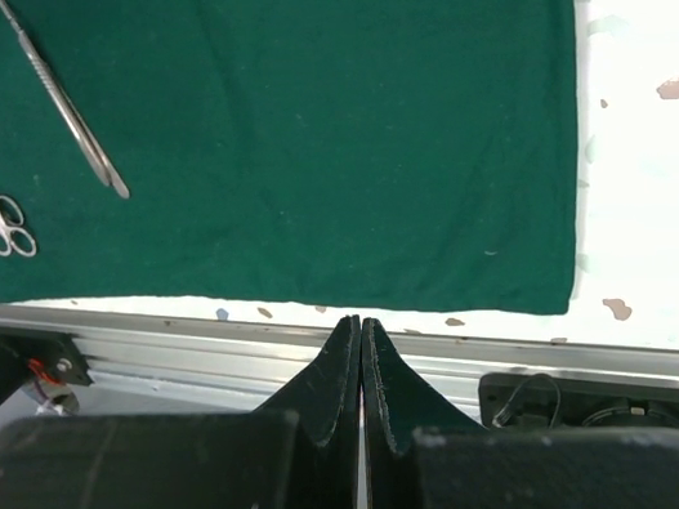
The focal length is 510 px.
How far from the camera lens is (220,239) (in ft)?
1.18

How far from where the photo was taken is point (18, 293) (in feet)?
1.60

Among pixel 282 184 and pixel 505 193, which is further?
pixel 282 184

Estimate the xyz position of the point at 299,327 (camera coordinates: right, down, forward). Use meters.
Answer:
(-0.031, 0.057, 0.394)

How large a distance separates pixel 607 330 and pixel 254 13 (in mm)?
268

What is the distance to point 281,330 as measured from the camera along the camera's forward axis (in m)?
0.40

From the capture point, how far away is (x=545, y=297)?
0.29m

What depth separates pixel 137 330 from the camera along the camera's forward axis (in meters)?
0.47

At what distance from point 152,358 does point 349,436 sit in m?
0.47

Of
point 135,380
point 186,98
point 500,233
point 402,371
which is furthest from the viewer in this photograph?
point 135,380

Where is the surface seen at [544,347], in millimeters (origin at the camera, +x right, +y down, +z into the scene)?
(133, 60, 320)

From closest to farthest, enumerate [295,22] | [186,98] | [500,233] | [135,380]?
[295,22] → [500,233] → [186,98] → [135,380]

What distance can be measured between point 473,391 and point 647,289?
5.59 inches

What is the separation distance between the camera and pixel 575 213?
0.834 ft

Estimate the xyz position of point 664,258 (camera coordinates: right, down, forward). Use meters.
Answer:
(0.172, 0.002, 0.258)

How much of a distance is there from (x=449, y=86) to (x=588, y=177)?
8.4 centimetres

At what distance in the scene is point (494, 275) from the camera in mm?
292

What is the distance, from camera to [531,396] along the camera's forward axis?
0.34m

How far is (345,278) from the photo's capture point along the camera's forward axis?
340 mm

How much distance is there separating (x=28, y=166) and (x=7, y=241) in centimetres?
9.2

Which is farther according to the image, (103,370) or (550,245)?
(103,370)

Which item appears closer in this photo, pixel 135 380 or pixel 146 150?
pixel 146 150

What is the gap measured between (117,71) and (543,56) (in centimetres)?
24.3
